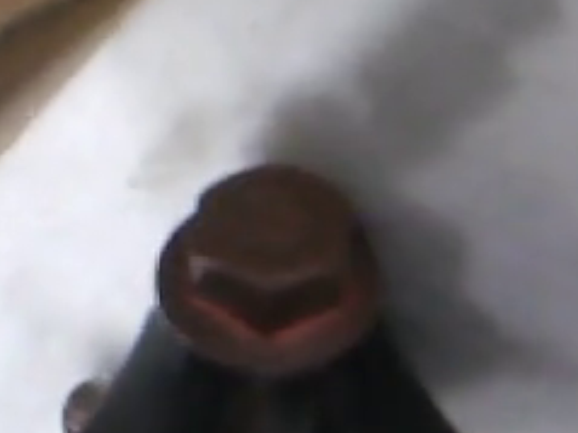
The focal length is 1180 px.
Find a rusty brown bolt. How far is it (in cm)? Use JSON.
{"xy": [262, 272], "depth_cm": 10.0}
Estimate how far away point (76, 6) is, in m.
0.086
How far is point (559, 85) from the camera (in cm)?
9.2
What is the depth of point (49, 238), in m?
0.139
